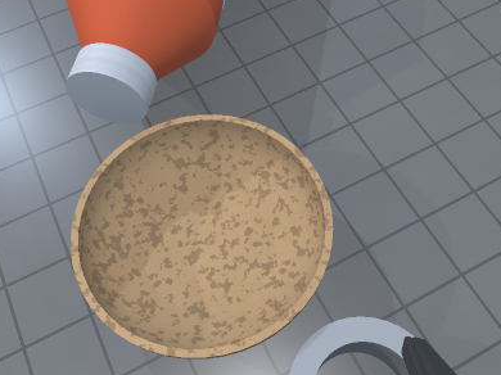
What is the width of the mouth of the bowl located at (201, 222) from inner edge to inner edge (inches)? 3.2
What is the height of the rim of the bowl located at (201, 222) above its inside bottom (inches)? 0.8
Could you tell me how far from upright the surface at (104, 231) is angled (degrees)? 40
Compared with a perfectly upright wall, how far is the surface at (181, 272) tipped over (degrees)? 90
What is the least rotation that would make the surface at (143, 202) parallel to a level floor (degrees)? 34
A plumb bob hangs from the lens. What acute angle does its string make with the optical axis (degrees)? 27
